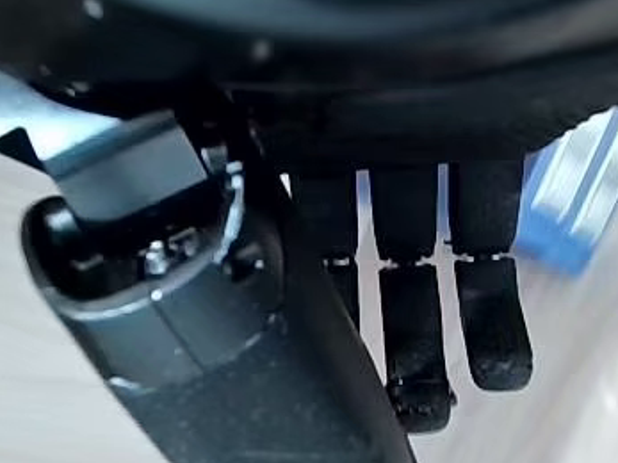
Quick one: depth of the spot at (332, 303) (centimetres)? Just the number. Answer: 7.1
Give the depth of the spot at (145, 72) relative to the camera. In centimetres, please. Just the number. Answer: 5.7
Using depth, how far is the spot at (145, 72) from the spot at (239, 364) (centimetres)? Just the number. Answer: 3.2
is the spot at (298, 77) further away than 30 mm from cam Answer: Yes
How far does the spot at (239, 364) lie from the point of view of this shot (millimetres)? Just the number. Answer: 61
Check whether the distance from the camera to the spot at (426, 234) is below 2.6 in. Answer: No
